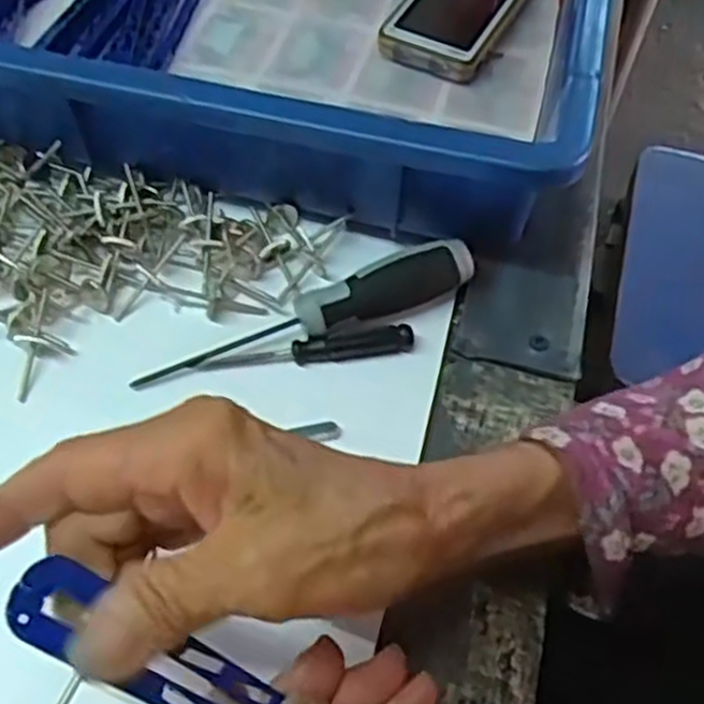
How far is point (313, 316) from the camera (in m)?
0.33
